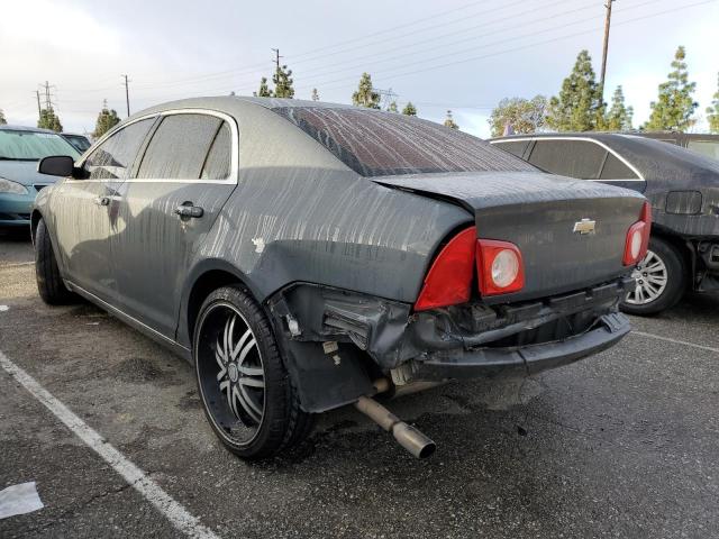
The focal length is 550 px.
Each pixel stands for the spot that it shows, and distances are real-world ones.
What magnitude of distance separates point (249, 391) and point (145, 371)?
1.29 m

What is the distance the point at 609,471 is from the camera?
2.45m

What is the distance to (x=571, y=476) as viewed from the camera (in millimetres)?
2395

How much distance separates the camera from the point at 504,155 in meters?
3.09

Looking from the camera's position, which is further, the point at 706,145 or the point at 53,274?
the point at 706,145

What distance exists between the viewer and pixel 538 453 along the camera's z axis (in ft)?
8.48

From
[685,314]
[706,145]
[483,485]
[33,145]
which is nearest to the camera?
[483,485]

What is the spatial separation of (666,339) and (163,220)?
3.83 m

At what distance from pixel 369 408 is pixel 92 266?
2.43 meters

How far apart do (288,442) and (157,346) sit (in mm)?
1906

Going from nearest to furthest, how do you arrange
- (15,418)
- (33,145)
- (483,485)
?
(483,485), (15,418), (33,145)

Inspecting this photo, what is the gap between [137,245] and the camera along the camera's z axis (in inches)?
120

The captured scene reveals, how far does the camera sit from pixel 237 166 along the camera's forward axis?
8.27 ft

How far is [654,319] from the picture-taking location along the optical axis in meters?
4.92

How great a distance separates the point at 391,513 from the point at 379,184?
1257 millimetres

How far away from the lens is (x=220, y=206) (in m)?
2.48

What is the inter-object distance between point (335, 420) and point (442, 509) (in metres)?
0.84

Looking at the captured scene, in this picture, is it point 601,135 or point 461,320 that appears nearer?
point 461,320

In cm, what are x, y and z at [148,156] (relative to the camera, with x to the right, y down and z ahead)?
(-122, -65, 319)

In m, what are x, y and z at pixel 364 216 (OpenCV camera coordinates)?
(0.02, -0.19, 1.95)

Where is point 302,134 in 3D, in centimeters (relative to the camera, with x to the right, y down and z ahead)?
(-24, -58, 236)

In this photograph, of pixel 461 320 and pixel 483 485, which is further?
pixel 483 485

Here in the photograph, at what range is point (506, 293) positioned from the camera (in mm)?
1896
